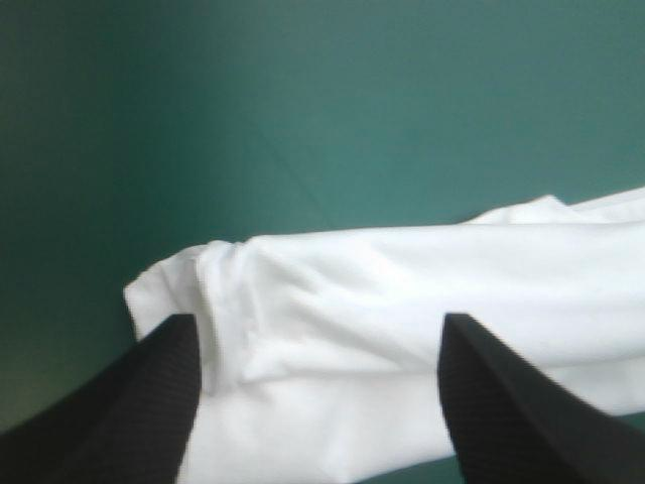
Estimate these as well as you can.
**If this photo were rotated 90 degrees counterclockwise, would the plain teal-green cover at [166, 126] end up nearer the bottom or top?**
bottom

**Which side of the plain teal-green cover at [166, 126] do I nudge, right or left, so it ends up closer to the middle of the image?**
left

